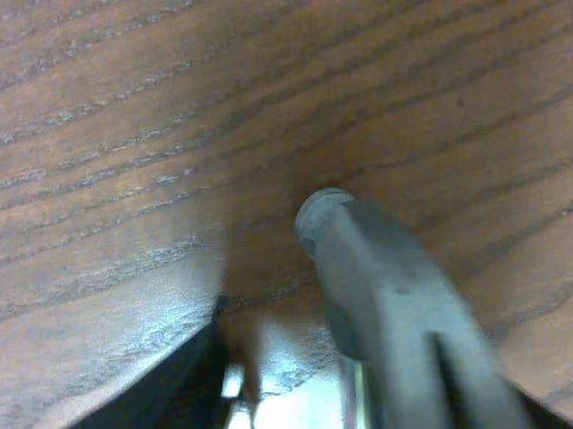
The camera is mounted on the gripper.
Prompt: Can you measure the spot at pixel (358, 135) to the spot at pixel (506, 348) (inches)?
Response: 2.6in

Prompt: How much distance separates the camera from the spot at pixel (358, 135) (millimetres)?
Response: 88mm

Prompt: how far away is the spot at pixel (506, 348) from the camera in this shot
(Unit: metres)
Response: 0.093m

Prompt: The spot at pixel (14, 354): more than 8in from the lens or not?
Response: Nope

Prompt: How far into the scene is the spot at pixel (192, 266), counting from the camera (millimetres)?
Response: 98mm

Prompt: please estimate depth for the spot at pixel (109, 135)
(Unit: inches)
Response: 3.7in

